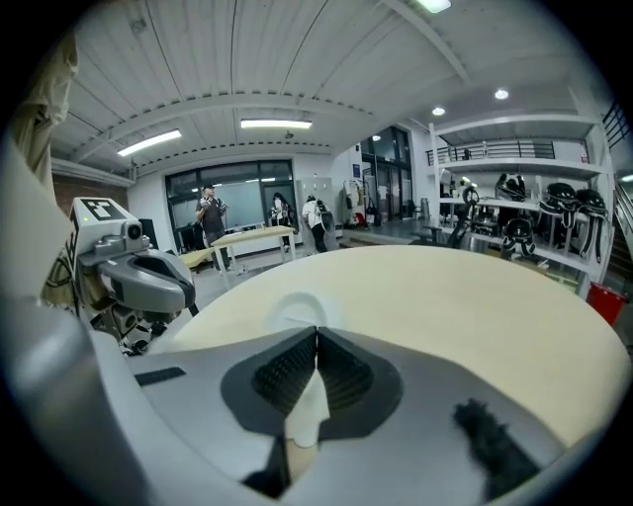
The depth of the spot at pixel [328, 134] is 307.0 cm.
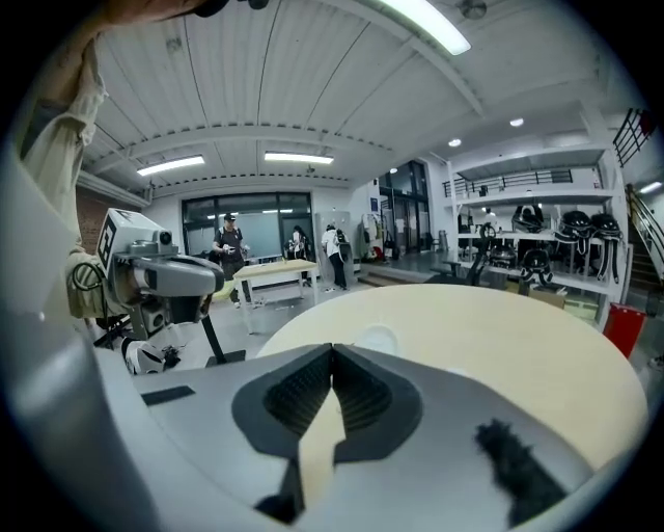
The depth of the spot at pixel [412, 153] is 239.4 cm.
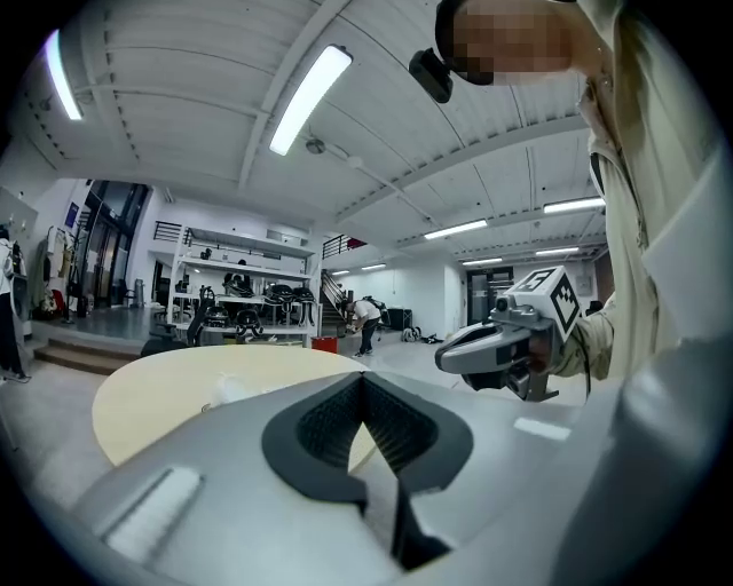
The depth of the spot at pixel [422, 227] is 375.4 cm.
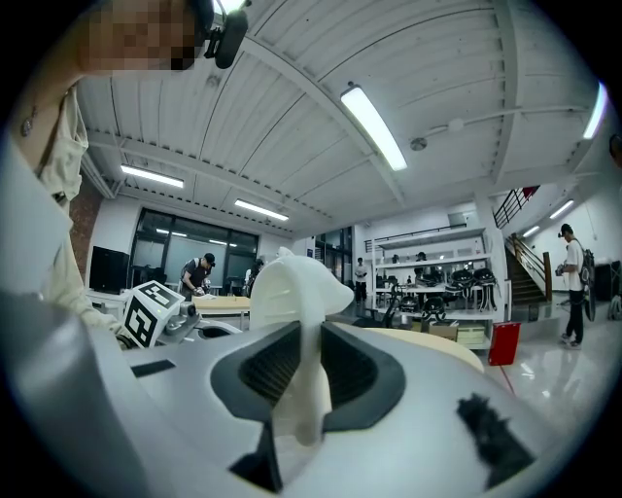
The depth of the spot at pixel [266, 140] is 164.3 cm.
